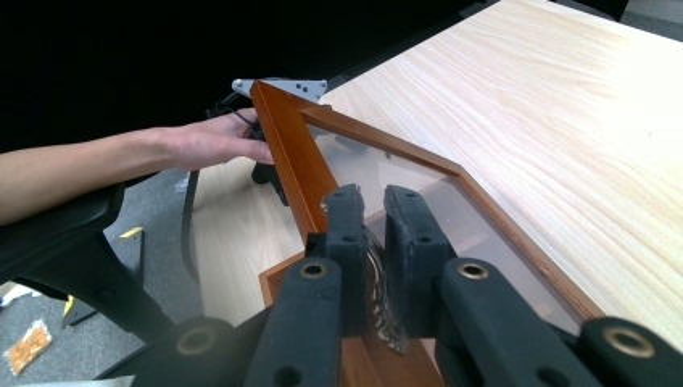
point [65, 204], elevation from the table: 4.1 in
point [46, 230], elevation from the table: 4.1 in
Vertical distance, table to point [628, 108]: 0.0 in
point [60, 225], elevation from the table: 4.0 in
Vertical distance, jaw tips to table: 8.4 in
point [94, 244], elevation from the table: 1.7 in
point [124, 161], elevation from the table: 4.7 in
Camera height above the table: 11.9 in
